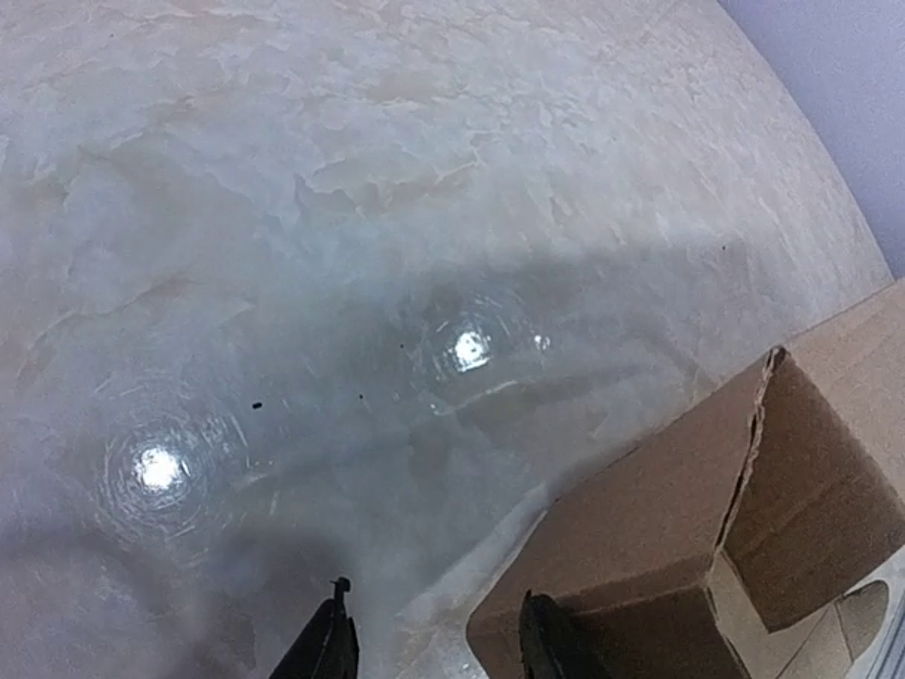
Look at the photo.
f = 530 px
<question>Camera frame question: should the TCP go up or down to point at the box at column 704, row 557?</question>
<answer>up</answer>
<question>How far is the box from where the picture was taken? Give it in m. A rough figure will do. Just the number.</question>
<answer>0.07</answer>
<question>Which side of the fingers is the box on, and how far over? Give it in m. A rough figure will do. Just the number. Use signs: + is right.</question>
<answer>0.04</answer>
